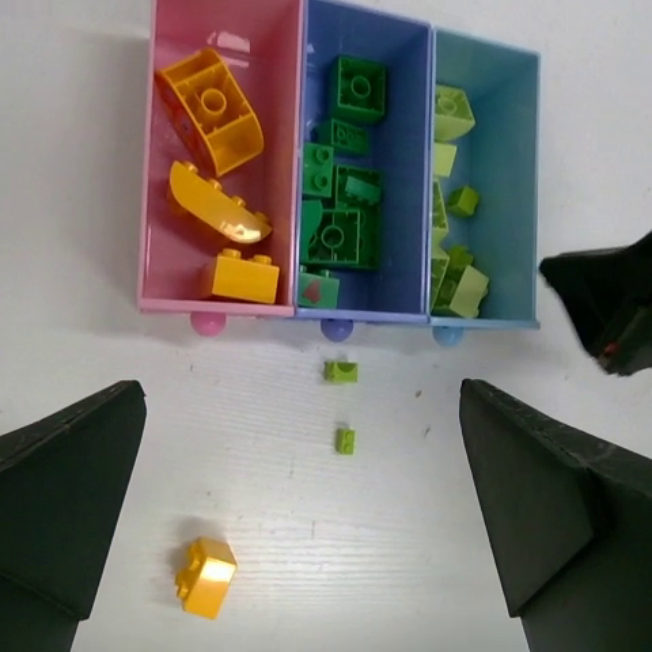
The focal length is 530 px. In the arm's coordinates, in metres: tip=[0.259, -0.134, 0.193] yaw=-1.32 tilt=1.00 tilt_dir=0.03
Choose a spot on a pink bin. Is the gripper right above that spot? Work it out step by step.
Pink bin: pixel (256, 34)
Spot straight below the gripper: (211, 380)
Gap right in the image ≈ 0.017 m
Gap up in the image ≈ 0.197 m
Image right, in the arm's axes = (cos(yaw), sin(yaw)) = (cos(-1.32), sin(-1.32)) = (0.248, -0.969)
Image up, in the arm's axes = (-sin(yaw), cos(yaw)) = (0.969, 0.248)
Move = gap right × image right + gap up × image up = 0.017 × (0.248, -0.969) + 0.197 × (0.969, 0.248) = (0.195, 0.032) m
New position = tip + move = (0.259, -0.134) + (0.195, 0.032) = (0.454, -0.102) m
Distance to move = √(0.195² + 0.032²) = 0.198 m
Lined up (within 0.02 m)? 0.198 ≥ 0.02, so no
